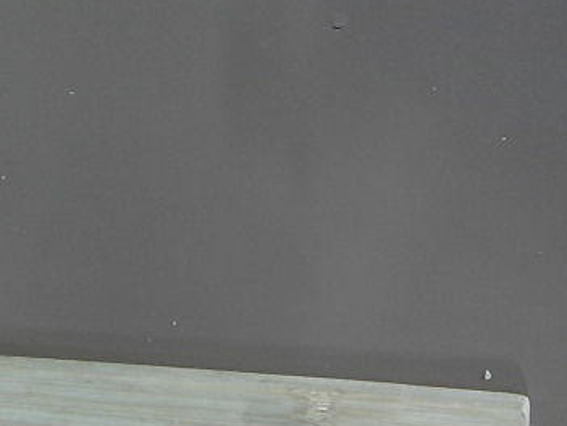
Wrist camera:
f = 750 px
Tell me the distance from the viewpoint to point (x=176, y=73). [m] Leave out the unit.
0.341
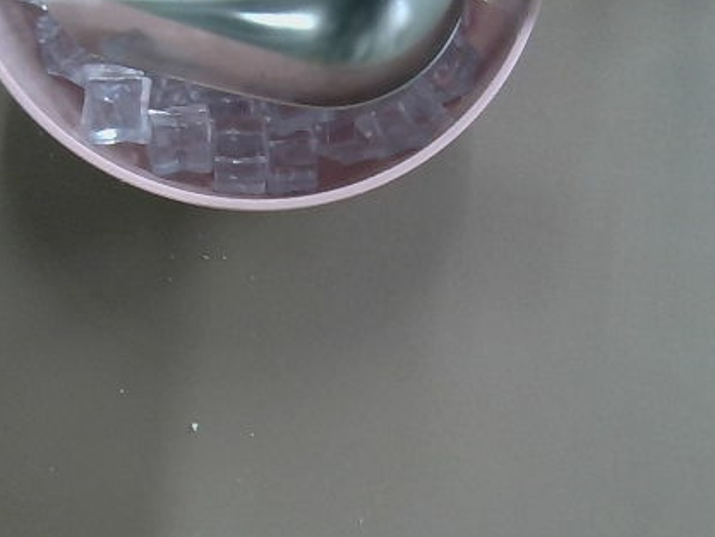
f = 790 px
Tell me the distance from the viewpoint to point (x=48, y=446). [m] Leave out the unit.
0.332
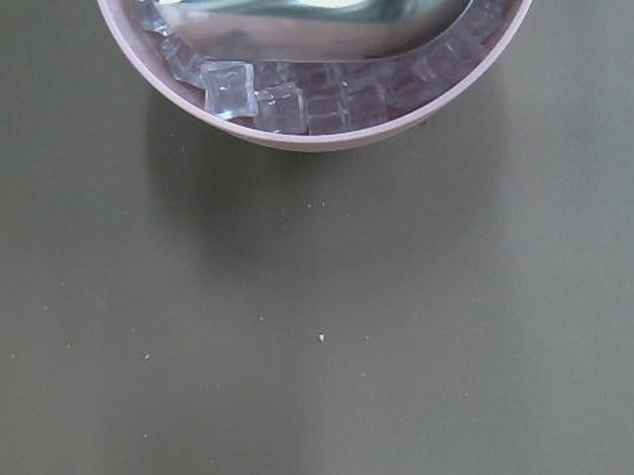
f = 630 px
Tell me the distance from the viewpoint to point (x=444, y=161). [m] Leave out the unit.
0.357
